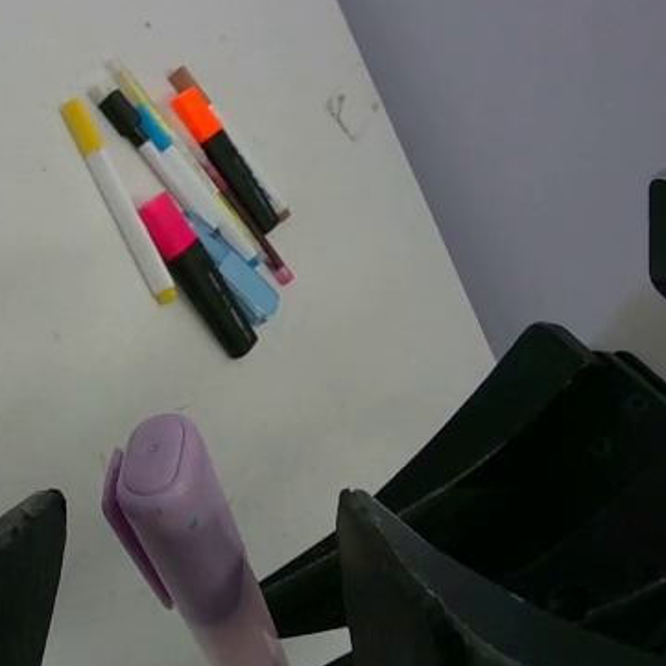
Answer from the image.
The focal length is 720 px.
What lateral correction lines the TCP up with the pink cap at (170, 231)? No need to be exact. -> Left: 3 cm
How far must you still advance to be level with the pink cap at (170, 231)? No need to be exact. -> Around 25 cm
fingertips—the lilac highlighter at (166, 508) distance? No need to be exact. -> Around 2 cm
